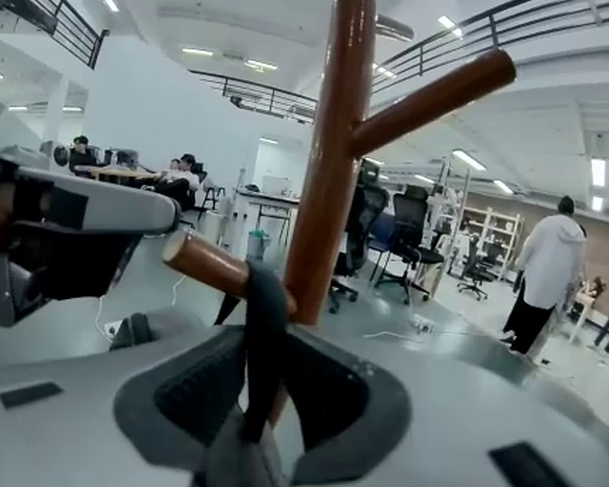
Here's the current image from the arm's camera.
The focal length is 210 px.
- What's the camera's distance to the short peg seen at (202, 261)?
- 8.3 centimeters
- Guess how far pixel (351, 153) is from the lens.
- 12.1 centimeters
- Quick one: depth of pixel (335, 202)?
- 12.4 centimeters
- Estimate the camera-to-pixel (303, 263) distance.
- 12.9 centimeters
